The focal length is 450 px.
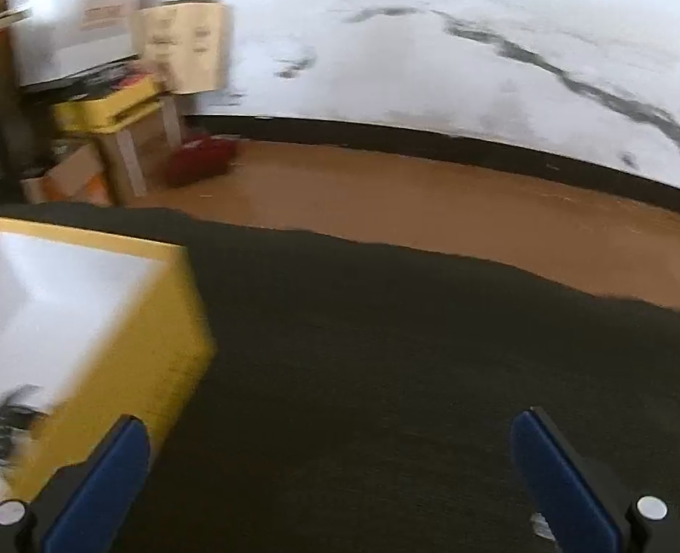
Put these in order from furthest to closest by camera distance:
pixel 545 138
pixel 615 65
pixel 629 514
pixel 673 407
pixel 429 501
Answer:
pixel 545 138 > pixel 615 65 > pixel 673 407 > pixel 429 501 > pixel 629 514

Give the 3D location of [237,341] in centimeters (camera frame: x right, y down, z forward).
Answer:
(-8.6, 5.4, 36.3)

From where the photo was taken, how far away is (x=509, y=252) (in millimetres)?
1164

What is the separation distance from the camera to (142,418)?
0.265 meters

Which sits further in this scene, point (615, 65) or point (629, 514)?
point (615, 65)

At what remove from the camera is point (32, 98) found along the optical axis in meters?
1.027

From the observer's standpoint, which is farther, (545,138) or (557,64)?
(545,138)

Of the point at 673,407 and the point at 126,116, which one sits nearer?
the point at 673,407

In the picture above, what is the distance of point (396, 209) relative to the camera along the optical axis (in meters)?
1.312

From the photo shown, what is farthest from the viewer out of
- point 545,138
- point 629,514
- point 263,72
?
point 263,72

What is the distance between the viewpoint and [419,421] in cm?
30.3

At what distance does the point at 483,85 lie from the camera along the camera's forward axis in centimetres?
132.2

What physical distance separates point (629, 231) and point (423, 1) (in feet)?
3.273

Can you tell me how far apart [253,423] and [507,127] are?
4.603ft

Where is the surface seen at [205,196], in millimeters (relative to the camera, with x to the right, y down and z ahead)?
(-442, -265, 1398)

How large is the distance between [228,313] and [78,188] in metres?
1.028

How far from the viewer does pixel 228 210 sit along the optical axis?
133.5 centimetres

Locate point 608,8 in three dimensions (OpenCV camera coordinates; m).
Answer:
(0.839, -0.848, 1.011)

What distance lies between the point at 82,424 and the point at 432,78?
4.738 ft

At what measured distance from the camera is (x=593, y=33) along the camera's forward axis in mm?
1082

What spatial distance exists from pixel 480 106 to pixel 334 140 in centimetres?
55.2

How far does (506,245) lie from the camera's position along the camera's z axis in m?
1.186

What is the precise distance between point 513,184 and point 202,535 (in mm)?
1457
